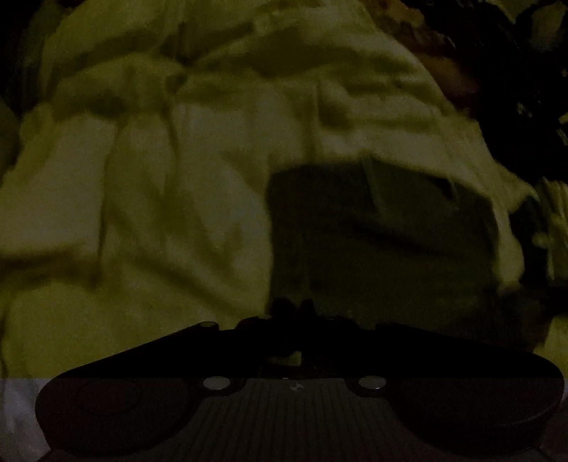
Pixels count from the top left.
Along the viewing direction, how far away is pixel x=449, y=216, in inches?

Maybe 11.8 inches.

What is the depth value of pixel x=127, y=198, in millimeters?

232 millimeters or so.

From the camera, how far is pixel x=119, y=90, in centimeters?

Pixel x=119, y=90 sits about 27.0 centimeters away.

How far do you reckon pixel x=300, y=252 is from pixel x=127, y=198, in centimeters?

Just about 18.4 centimeters.

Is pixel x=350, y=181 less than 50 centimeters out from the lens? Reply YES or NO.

YES

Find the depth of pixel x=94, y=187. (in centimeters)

The depth is 24.7 centimeters.

